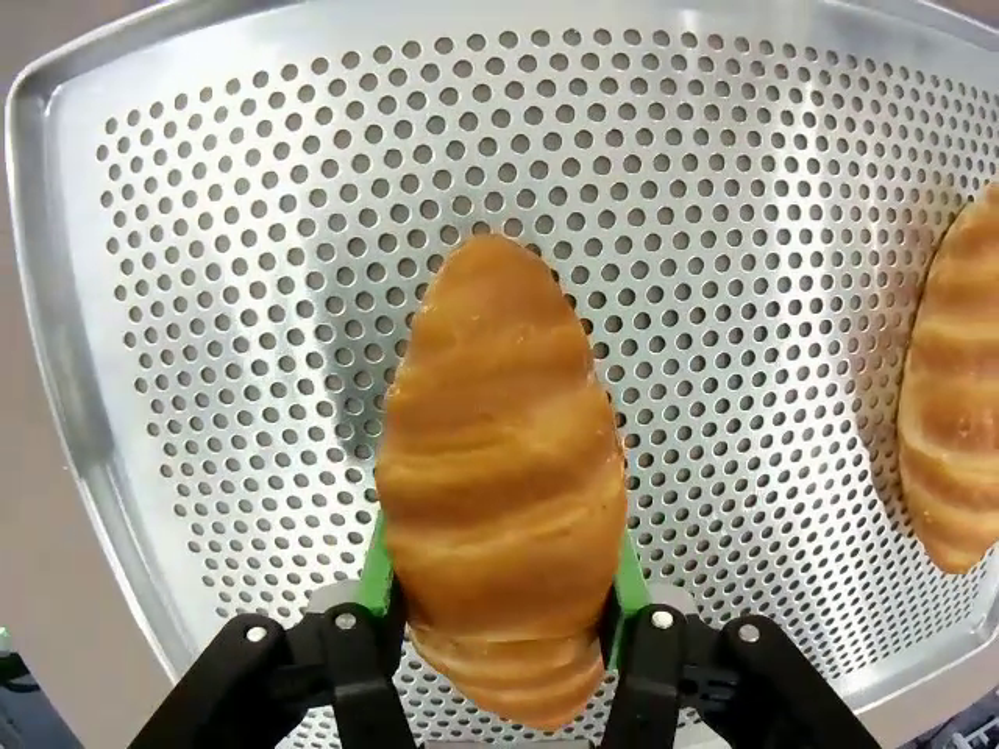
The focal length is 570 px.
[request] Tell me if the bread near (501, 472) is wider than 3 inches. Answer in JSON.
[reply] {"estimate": false}
